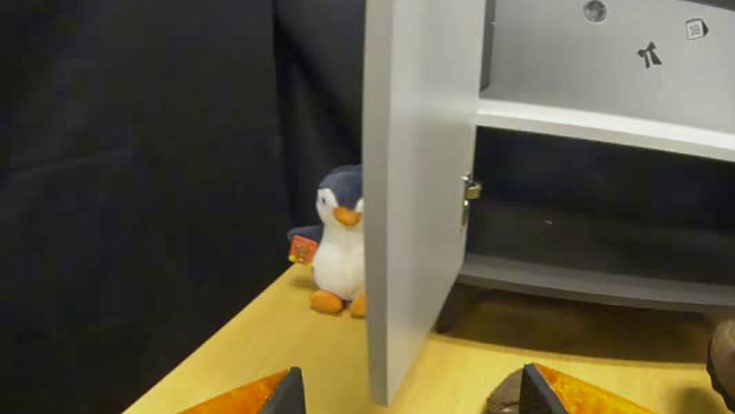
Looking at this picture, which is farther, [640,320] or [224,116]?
[224,116]

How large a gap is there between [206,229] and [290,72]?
16.44 inches

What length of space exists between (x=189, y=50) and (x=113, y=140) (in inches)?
9.16

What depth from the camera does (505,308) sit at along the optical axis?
56.3cm

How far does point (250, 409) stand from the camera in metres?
0.12

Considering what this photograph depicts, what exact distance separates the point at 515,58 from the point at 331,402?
57.8 cm

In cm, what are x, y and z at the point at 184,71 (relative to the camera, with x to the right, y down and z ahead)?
(-34.4, -27.4, 72.5)

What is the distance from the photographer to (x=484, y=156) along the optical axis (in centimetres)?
64.3

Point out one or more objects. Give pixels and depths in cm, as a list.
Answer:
- shoe cabinet (651, 83): 53.7 cm
- toy penguin (338, 242): 56.8 cm

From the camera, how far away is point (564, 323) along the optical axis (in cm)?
52.5

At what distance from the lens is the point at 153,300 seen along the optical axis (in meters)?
0.75

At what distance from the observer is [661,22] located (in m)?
0.49

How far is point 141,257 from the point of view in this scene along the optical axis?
2.368ft

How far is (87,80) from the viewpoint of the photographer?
583mm

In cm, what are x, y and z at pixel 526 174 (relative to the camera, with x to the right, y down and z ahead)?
(24.1, -5.5, 63.7)

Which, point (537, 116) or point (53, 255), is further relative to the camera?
point (53, 255)

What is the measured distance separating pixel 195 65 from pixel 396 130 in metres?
0.68
